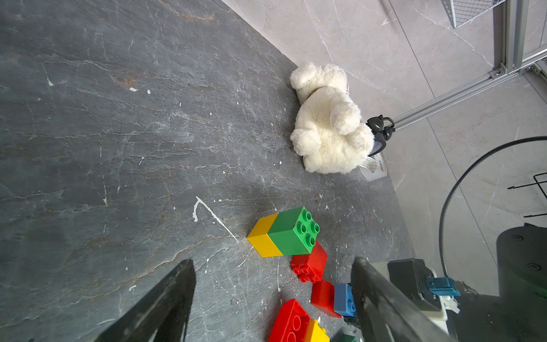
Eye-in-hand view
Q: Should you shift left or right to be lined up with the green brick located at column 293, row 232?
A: Right, I think.
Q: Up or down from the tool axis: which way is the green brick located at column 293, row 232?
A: To aim directly at the green brick located at column 293, row 232, the end effector must shift, in its own frame, down.
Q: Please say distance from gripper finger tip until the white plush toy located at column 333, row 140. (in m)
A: Around 0.292 metres, I'd say.
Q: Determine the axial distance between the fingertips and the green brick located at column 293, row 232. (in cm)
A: Roughly 7.6 centimetres ahead of the tips.
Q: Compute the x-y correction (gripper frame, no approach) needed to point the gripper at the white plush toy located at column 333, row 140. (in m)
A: You'd move 0.111 metres to the right and 0.035 metres down.
